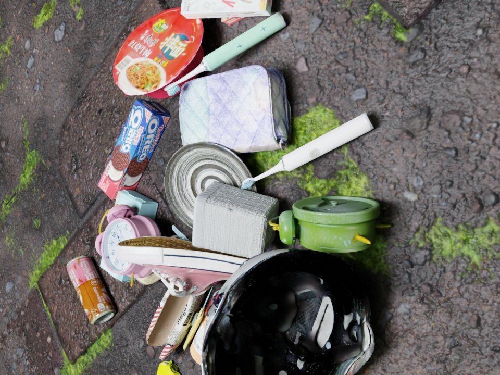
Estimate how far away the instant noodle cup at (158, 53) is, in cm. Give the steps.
Opposite edges: (164, 10), (164, 98)
Actual size ≈ 16.1 cm
Size in the image = 98 − 10 = 88 px
Focal length ≈ 480 px
Depth = focal length × actual size / size in the image = 480 × 16.1 / 88 = 87.8 cm
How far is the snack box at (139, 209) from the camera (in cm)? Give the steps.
Opposite edges: (141, 193), (108, 273)
Actual size ≈ 17.5 cm
Size in the image = √((141 − 108)² + (273 − 193)²) = 87 px
Depth = focal length × actual size / size in the image = 480 × 17.5 / 87 = 96.6 cm
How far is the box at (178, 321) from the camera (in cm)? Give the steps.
Opposite edges: (193, 295), (160, 359)
Actual size ≈ 13.1 cm
Size in the image = √((193 − 160)² + (359 − 295)²) = 72 px
Depth = focal length × actual size / size in the image = 480 × 13.1 / 72 = 87.3 cm
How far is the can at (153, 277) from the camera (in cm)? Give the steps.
Opposite edges: (178, 236), (138, 282)
Actual size ≈ 11.5 cm
Size in the image = √((178 − 138)² + (282 − 236)²) = 61 px
Depth = focal length × actual size / size in the image = 480 × 11.5 / 61 = 90.5 cm
